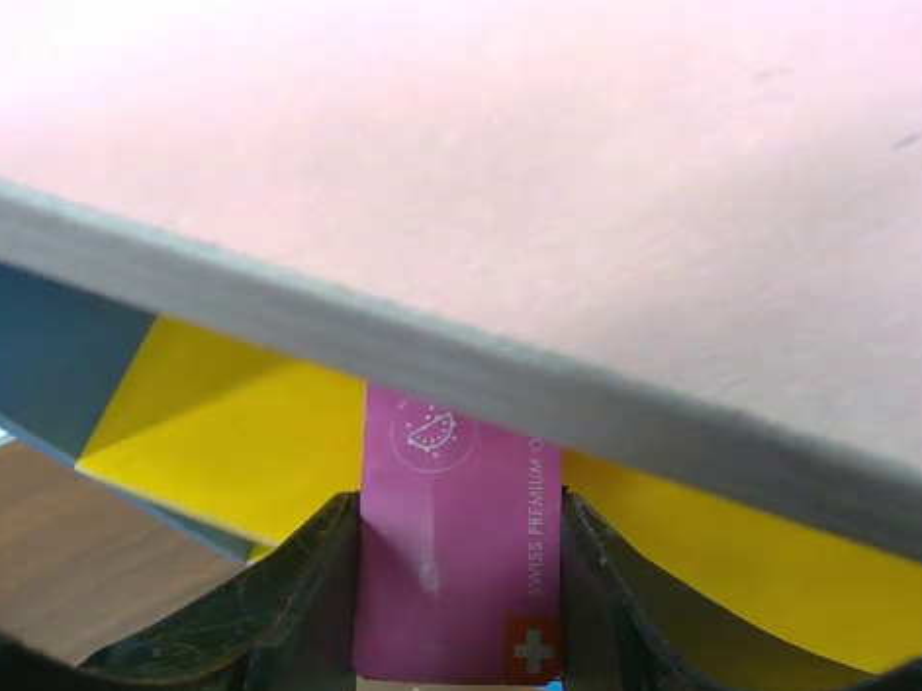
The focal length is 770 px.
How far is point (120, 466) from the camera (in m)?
0.17
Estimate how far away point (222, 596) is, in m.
0.09
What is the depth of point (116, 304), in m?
0.17
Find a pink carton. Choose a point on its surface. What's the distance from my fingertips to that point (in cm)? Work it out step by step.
Where the fingertips would meet: pixel (458, 510), depth: about 14.9 cm
Pink carton: pixel (461, 492), depth: about 12.7 cm
Forward = object depth - fingertip depth = 12.7 - 14.9 = -2.2 cm
Right of the fingertips: about 0.1 cm
Down from the fingertips: about -0.6 cm
Total distance = sqrt(forward^2 + right^2 + down^2) = sqrt((-2.2)^2 + 0.1^2 + (-0.6)^2) = 2.3 cm
